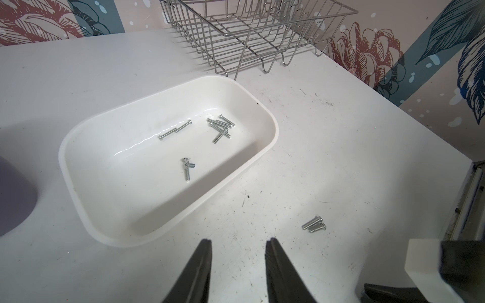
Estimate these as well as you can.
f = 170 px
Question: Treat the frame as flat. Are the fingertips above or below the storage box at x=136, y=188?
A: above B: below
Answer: B: below

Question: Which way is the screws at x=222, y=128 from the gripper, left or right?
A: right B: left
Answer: B: left

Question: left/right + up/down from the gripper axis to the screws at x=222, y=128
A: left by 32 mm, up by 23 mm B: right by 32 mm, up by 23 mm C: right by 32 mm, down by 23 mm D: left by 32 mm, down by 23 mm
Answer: D: left by 32 mm, down by 23 mm

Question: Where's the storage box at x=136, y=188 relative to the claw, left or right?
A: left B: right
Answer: A: left

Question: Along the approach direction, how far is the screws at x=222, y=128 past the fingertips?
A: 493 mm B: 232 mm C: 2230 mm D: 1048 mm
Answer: B: 232 mm

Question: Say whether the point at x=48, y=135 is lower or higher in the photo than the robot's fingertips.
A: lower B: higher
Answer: B: higher

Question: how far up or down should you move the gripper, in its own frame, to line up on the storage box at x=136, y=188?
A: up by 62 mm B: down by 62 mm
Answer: B: down by 62 mm

